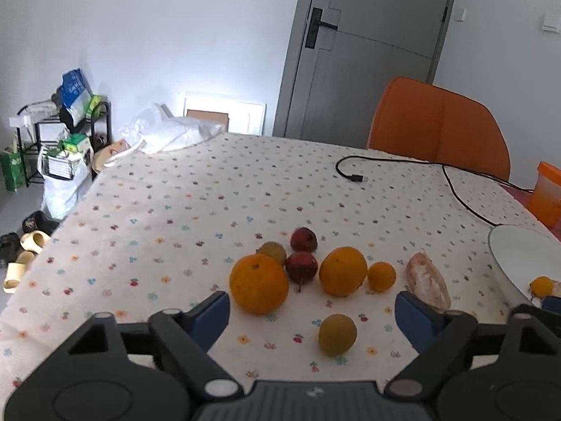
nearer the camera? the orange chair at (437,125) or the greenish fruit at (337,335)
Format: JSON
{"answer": "greenish fruit"}

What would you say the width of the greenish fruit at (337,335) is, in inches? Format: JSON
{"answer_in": 1.0}

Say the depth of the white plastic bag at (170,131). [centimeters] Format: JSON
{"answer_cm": 40.9}

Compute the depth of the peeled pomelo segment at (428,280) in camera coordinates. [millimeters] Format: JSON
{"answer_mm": 257}

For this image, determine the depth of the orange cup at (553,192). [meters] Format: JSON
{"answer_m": 0.477}

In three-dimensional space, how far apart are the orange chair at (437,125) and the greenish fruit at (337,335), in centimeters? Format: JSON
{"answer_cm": 79.4}

